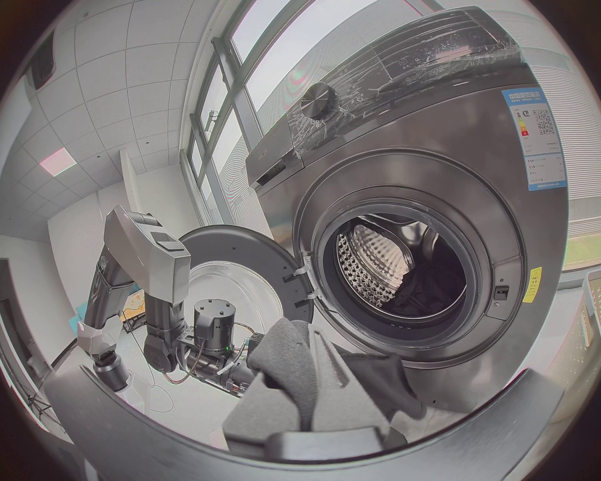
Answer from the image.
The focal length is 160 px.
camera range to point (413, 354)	267 millimetres
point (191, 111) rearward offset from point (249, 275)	1637 millimetres
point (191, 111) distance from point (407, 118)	3478 millimetres
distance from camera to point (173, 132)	2275 millimetres
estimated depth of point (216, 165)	2304 millimetres
